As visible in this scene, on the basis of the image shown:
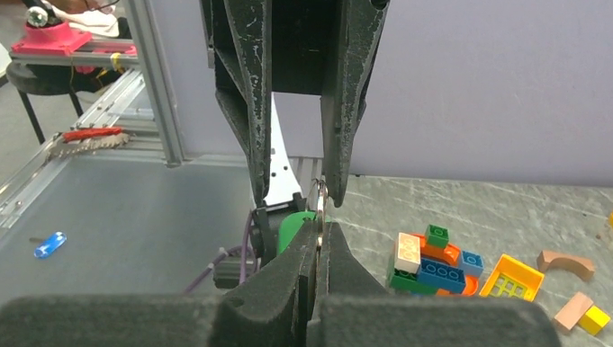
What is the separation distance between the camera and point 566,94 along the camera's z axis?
0.686 meters

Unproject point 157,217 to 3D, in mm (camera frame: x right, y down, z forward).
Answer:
(-252, 76, 684)

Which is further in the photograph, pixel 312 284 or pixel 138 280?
pixel 138 280

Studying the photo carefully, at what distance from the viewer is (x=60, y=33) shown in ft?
3.853

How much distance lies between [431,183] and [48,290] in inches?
26.01

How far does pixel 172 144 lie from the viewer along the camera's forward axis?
783mm

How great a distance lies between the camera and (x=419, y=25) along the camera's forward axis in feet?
2.086

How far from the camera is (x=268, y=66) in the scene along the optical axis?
148 mm

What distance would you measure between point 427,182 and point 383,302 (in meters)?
0.774

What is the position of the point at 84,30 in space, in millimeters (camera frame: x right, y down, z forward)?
(-681, -441, 1255)

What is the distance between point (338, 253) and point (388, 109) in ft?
2.162

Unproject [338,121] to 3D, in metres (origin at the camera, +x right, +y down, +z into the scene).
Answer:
(0.012, -0.019, 0.147)

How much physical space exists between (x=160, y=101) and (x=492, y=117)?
2.032 feet

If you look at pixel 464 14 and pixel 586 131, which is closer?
pixel 464 14

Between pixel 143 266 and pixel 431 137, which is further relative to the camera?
pixel 431 137

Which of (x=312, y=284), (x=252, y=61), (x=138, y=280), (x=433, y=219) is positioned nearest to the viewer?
(x=312, y=284)

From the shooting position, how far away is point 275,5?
177 mm

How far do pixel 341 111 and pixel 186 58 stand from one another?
0.620 meters

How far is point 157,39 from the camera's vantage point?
26.30 inches

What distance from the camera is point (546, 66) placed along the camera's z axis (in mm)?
657

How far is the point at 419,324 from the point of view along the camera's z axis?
0.102 feet

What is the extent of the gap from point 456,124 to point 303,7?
2.084ft

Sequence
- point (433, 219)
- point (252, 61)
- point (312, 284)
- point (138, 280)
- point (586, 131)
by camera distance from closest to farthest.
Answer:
1. point (312, 284)
2. point (252, 61)
3. point (138, 280)
4. point (433, 219)
5. point (586, 131)
